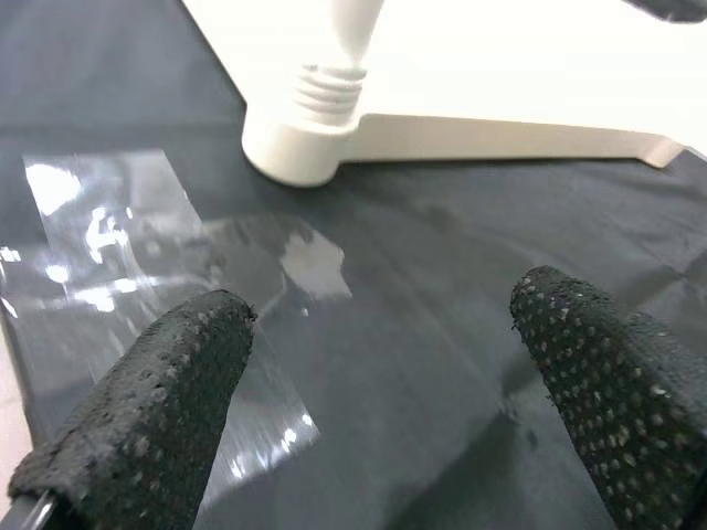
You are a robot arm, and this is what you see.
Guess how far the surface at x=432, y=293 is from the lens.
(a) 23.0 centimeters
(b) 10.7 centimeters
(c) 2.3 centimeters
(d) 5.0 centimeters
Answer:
(a)
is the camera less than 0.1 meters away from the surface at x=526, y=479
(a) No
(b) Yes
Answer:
(a)
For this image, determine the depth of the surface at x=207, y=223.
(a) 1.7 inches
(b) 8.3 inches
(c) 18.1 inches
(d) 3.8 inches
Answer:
(b)
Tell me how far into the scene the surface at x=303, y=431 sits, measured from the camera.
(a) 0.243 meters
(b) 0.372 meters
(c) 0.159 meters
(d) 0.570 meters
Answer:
(c)
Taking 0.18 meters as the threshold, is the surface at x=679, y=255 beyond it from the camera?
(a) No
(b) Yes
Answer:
(b)
